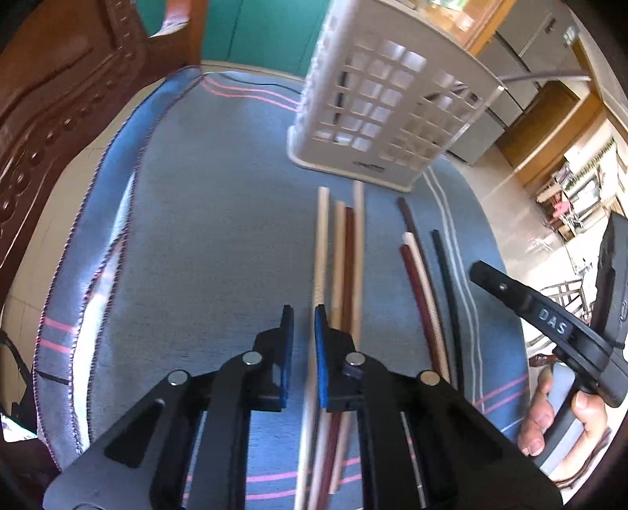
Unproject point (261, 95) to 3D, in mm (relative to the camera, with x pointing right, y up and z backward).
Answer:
(-46, 173, -221)

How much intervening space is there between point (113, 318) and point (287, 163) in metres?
0.175

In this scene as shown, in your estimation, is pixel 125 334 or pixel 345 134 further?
pixel 345 134

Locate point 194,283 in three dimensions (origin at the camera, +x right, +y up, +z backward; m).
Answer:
(-0.062, -0.017, -0.127)

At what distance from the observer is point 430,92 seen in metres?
0.127

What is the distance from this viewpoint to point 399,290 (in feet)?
0.556

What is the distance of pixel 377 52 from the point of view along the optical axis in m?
0.106

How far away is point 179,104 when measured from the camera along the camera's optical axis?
16.3 cm

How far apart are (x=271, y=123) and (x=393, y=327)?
0.211 meters

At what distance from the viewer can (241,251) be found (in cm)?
14.7

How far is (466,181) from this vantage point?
0.282m

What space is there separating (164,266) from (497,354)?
0.293m

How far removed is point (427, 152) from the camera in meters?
0.182

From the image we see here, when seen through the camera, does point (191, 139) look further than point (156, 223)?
Yes

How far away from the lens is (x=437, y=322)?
162 mm

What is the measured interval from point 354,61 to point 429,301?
0.182 meters

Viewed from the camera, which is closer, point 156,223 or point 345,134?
point 156,223

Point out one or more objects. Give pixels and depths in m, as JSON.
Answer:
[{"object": "blue striped cloth", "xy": [196, 235], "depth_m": 0.139}, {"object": "white plastic lattice utensil holder", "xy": [385, 117], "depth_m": 0.155}]
